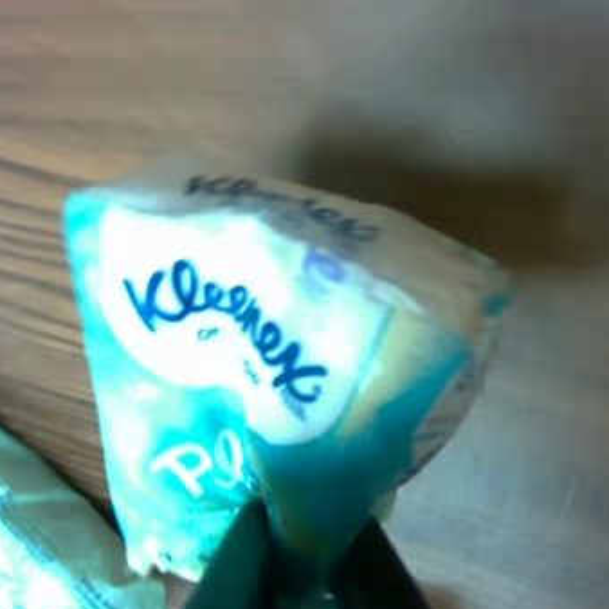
| Tool tip up/down in camera frame to the teal packet at (379, 303) | up |
| gripper lateral delta to the teal packet at (379, 303) | 0.3 inches right |
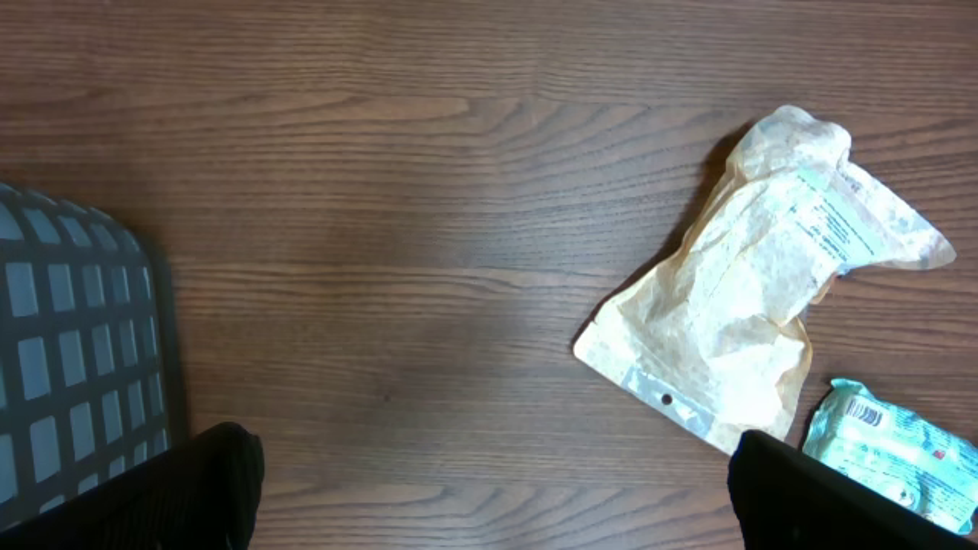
| gripper lateral delta to the teal packet | 10.7 inches right |
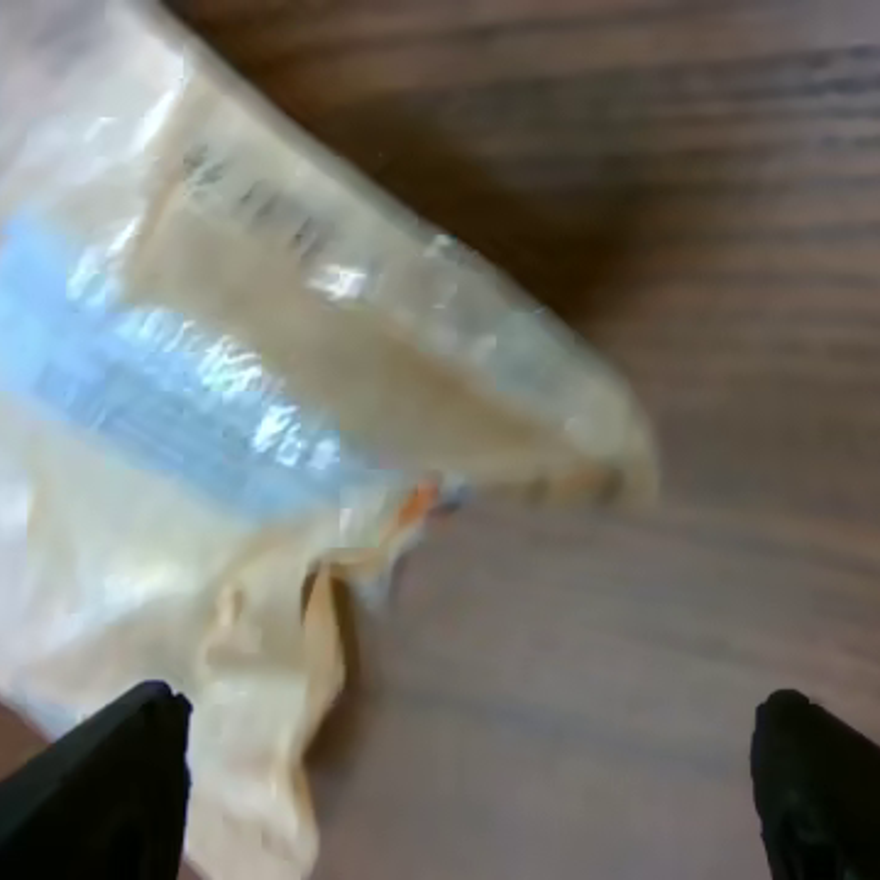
| gripper lateral delta to the packet | 1.7 inches left |
